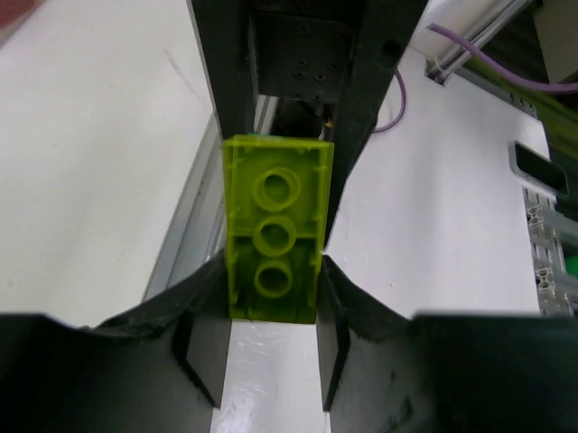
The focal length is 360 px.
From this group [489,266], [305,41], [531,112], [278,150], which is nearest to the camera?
[278,150]

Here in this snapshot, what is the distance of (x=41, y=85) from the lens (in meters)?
0.38

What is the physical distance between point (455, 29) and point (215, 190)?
513mm

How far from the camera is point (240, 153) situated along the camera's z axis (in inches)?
4.47

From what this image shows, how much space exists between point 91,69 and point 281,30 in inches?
14.54

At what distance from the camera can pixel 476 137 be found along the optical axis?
67.1cm

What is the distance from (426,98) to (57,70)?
57.9cm

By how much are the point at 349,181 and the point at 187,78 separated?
0.26 meters

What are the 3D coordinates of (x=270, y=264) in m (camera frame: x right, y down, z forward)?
(-0.006, 0.015, 0.122)

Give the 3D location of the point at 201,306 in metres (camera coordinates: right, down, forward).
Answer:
(-0.022, 0.022, 0.091)

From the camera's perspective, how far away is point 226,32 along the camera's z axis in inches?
4.65

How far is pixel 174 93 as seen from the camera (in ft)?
1.47

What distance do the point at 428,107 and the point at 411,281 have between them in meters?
0.34

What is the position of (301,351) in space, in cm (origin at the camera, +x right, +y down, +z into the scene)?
(1.3, 14.5, 38.9)

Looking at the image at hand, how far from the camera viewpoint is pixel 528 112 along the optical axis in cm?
78.9

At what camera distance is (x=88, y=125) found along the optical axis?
388mm

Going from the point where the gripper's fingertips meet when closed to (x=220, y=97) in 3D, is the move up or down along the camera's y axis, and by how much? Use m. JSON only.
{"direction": "up", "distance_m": 0.061}

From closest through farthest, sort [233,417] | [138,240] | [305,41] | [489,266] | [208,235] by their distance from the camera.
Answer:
[305,41], [233,417], [138,240], [208,235], [489,266]

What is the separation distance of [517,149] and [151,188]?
69.0 cm

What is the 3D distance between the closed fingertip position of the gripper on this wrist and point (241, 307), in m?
0.03

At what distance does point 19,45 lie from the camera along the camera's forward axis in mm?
391

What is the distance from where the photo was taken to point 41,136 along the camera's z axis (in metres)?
0.36

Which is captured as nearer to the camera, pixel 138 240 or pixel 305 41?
pixel 305 41

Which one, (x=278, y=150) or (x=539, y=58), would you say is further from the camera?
(x=539, y=58)

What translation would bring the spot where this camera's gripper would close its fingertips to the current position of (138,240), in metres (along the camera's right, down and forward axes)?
(-0.150, 0.005, 0.217)

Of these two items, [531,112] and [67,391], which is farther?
[531,112]

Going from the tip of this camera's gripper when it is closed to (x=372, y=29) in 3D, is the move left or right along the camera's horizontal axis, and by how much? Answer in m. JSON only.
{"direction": "right", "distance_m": 0.033}
